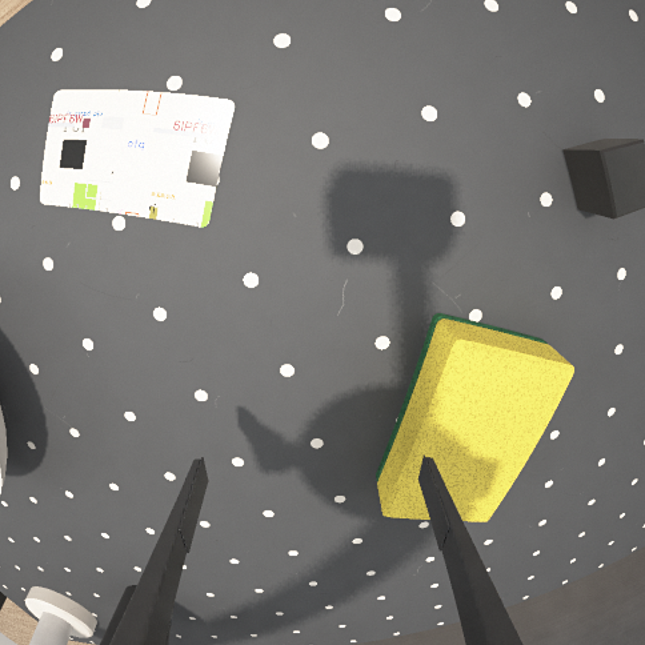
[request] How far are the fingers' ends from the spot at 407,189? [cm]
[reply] Roughly 11.7 cm.
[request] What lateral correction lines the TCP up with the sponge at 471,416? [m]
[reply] For the sponge at 471,416: 0.067 m to the right.
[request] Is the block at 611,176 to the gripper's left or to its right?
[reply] That's right.
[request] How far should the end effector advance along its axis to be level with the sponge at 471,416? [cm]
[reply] Still 1.6 cm.
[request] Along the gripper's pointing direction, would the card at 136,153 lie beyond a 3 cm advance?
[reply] yes
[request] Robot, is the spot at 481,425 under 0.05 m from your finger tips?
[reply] no
